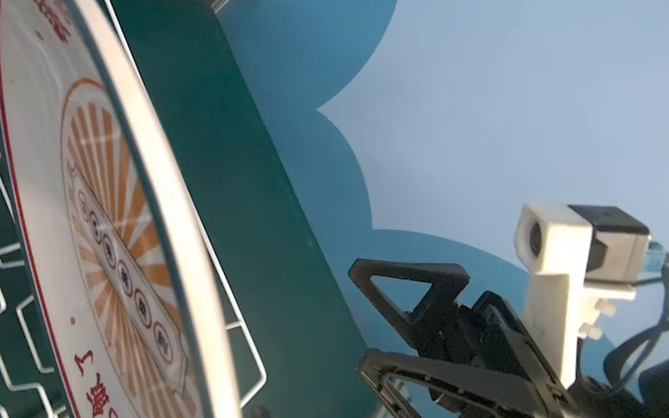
Question: What depth would a depth sensor at the camera report for the point at x=51, y=168 in inches? Answer in a sentence.
Answer: Measured from the camera, the point at x=51, y=168 is 5.8 inches away.

Question: What's the distance from my viewpoint to the point at x=566, y=248 in inches? Answer in a sentence.
Answer: The camera sees the point at x=566, y=248 at a depth of 10.3 inches.

Question: is the point at x=258, y=40 closer than 20 inches to the camera
Reply YES or NO.
Answer: NO.

Question: Estimate the distance from the camera to the point at x=339, y=358. Answer in inches. Answer in a sentence.
Answer: The camera is separated from the point at x=339, y=358 by 27.5 inches.

Question: How far does the point at x=359, y=187 lie from the point of view of this shot in inches? Answer in a sentence.
Answer: The range from the camera to the point at x=359, y=187 is 29.4 inches.

Question: How far does the point at x=591, y=283 lie from the point of view of this shot in inches? Answer in a sentence.
Answer: Relative to the camera, the point at x=591, y=283 sits at a depth of 10.5 inches.

